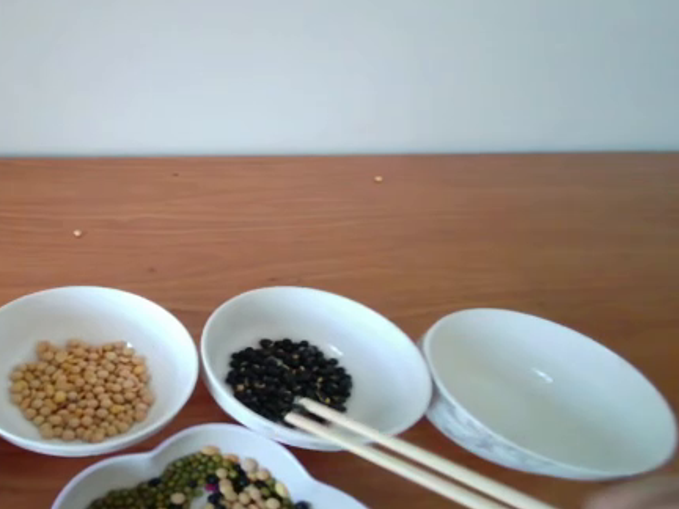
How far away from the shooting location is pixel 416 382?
0.287m

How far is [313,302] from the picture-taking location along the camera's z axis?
0.311m

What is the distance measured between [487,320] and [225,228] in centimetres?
20.6

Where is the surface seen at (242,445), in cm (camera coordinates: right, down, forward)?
(-4.7, 13.1, 25.0)

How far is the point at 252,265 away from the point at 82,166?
0.782 feet

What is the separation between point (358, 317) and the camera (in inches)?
12.49

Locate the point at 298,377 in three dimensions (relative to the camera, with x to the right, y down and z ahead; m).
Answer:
(-0.024, 0.099, 0.307)

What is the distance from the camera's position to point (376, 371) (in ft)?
1.024

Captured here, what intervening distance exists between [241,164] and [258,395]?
1.154 feet

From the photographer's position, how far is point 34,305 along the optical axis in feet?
0.758

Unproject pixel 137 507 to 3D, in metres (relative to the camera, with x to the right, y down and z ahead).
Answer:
(-0.089, 0.160, 0.211)

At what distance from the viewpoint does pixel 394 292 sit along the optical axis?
0.421 metres

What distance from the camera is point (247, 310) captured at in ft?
0.965

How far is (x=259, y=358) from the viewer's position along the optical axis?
0.306 meters

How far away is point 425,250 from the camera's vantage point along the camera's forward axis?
47.5cm
